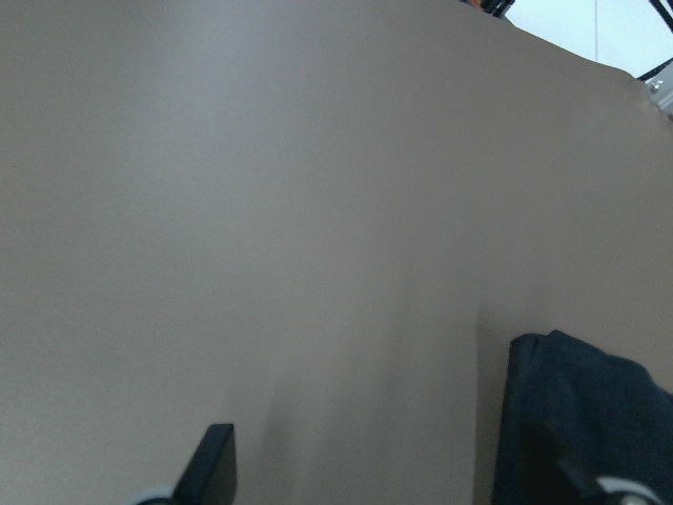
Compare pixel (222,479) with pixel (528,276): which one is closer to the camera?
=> Pixel (222,479)
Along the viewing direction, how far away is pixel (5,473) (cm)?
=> 15.6 cm
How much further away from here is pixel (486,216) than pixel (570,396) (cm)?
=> 4.4 cm
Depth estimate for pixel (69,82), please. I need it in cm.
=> 21.5 cm
